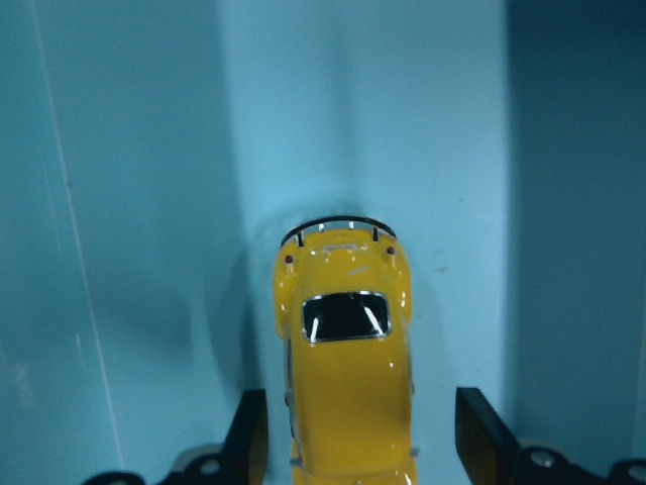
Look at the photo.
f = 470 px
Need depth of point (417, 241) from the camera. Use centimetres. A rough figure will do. ~18 centimetres.
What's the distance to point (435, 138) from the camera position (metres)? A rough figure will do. ~0.17 metres.
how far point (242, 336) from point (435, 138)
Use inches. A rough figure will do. ~4 inches.
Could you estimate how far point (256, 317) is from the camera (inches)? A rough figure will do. ~7 inches.
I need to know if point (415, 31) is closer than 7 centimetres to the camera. No.
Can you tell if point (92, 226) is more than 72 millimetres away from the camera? Yes.
